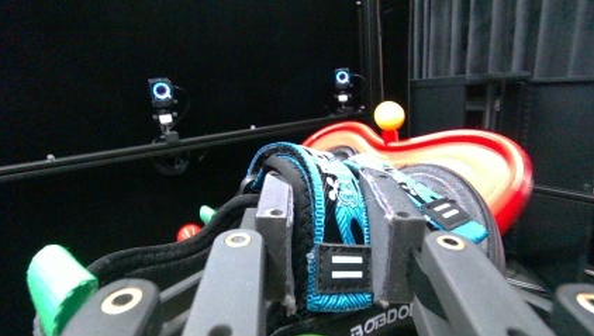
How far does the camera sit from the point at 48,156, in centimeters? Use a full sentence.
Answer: The point at 48,156 appears at a camera distance of 94.7cm.
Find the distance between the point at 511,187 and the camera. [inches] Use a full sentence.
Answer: The camera is separated from the point at 511,187 by 9.8in.
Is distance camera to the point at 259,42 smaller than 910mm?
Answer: No
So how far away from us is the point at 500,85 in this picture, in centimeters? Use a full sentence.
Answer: The camera sees the point at 500,85 at a depth of 172.0cm.
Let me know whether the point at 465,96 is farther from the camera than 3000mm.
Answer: No
